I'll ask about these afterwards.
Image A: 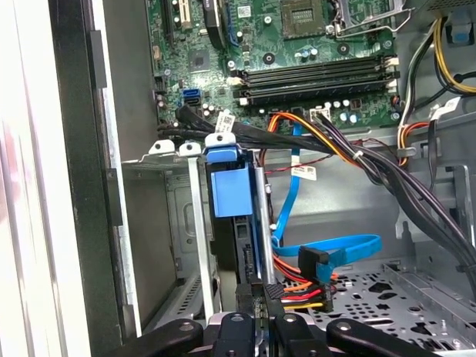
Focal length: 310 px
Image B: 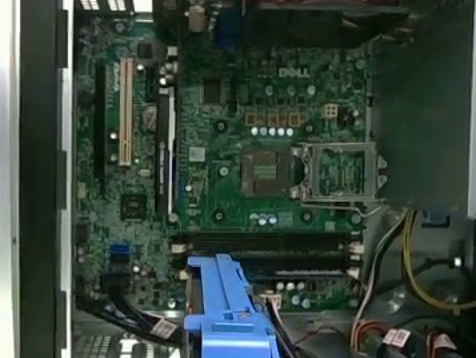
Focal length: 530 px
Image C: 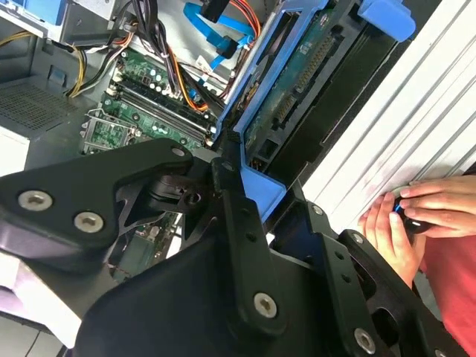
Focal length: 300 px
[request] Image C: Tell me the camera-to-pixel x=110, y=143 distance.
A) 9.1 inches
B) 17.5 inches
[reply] B
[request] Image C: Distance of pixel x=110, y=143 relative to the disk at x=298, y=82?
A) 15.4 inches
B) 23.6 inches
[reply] A
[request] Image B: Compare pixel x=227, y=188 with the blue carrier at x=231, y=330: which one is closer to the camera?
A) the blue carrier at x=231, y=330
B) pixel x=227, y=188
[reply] A
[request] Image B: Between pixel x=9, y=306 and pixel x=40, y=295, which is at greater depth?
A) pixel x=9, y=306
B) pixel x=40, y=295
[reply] A
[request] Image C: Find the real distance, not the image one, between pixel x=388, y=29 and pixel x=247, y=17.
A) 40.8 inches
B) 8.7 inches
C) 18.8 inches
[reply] B
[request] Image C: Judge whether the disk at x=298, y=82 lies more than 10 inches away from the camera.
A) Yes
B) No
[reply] B
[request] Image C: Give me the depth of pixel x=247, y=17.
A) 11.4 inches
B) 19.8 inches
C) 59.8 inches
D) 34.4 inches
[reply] A
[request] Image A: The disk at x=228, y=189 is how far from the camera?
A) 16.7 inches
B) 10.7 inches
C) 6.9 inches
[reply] C
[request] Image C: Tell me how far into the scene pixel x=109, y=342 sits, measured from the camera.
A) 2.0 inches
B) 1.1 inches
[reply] A
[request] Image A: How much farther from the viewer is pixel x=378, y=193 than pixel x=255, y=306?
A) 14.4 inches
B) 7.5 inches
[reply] B
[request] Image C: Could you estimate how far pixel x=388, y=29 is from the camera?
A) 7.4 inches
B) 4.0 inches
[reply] B
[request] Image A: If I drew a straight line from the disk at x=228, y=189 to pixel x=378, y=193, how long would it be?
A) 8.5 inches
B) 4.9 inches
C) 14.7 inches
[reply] A
